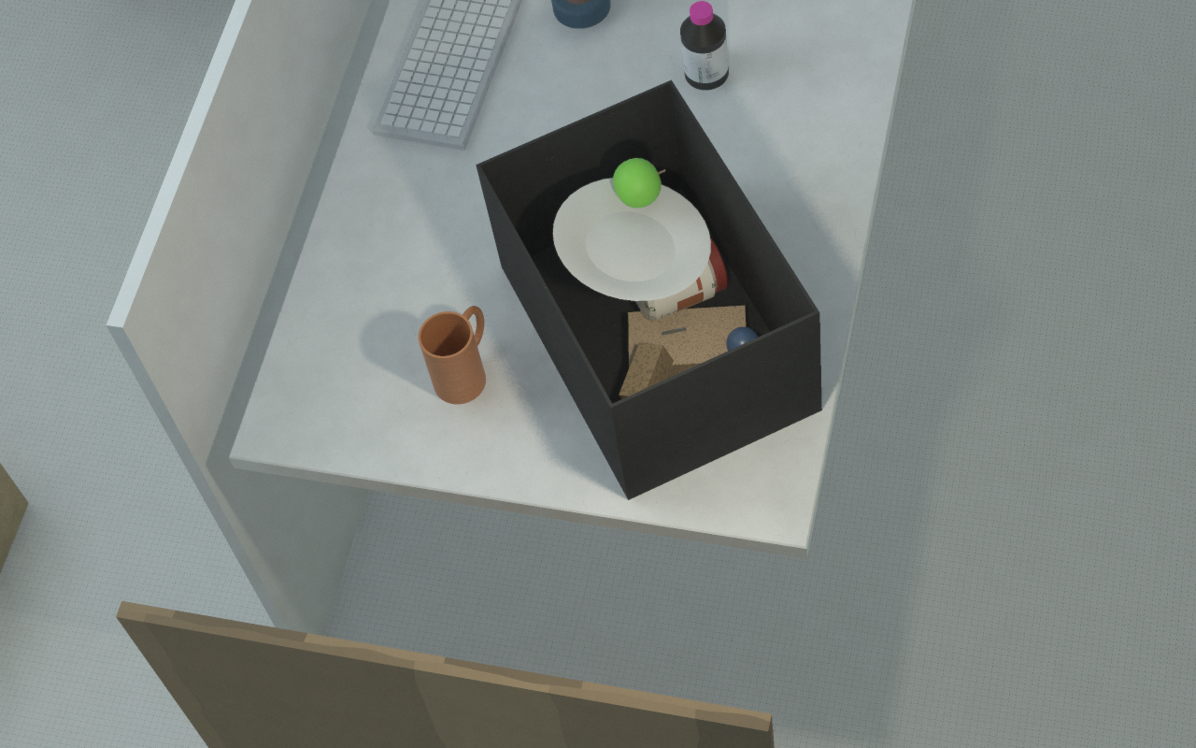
From pixel <148, 349> to the mug near <454, 354> it is 0.4 metres.
The distance from the camera to the box near <647, 368> is 2.5 metres.
The mug near <454, 354> appears at a camera distance of 2.5 metres.
